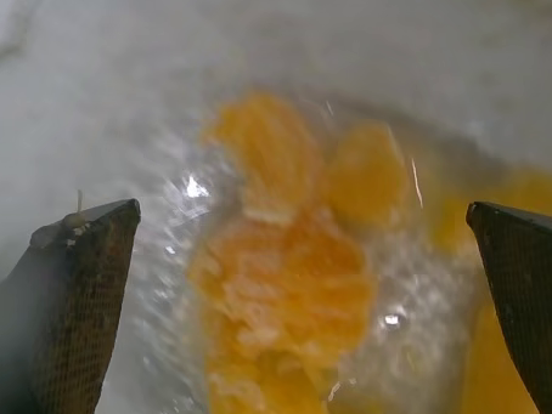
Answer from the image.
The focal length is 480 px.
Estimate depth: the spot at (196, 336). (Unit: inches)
6 inches
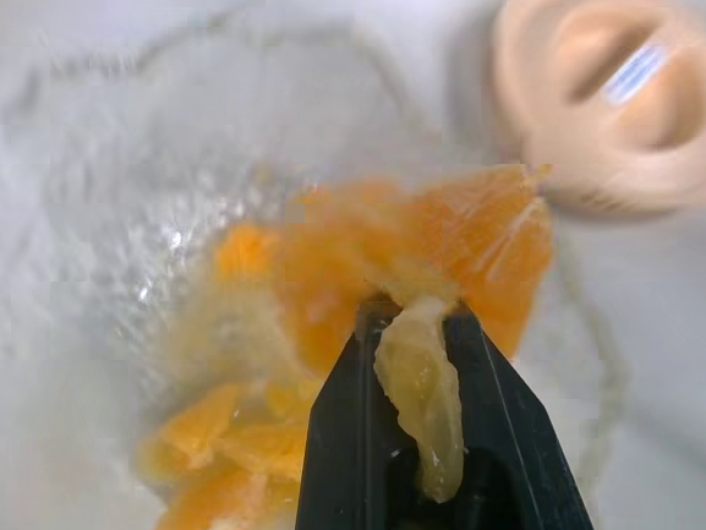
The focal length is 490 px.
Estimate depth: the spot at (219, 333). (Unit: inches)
7 inches
